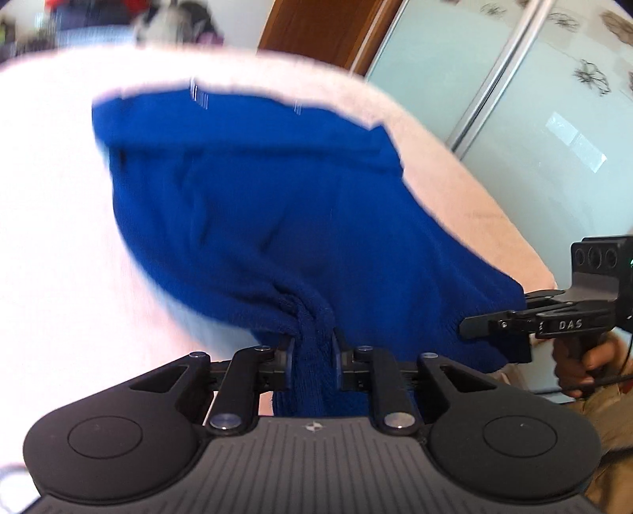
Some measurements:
I want to know how far the blue knit garment at (253, 206) is from the camera.
Approx. 24.5 centimetres.
Does the point at (459, 459) sit beyond the 3 centimetres mark from the camera?
Yes.
The point at (130, 426) is how far from the camera?
Approx. 5.0 centimetres.
